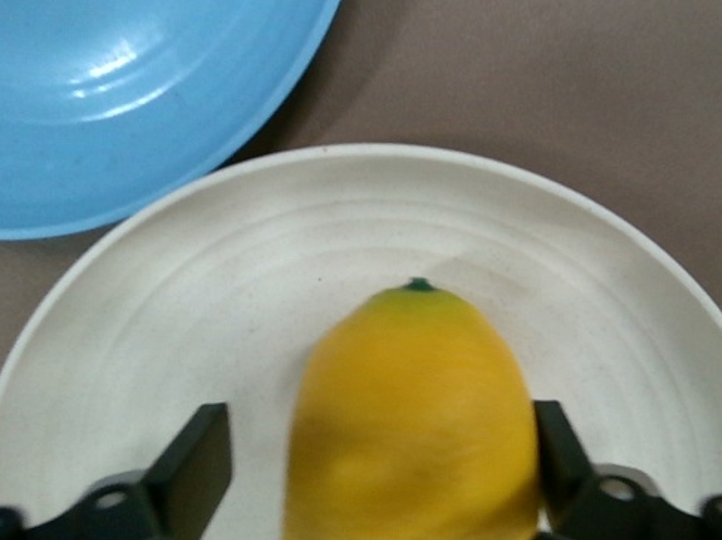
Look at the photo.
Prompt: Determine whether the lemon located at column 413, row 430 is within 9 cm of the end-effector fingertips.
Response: Yep.

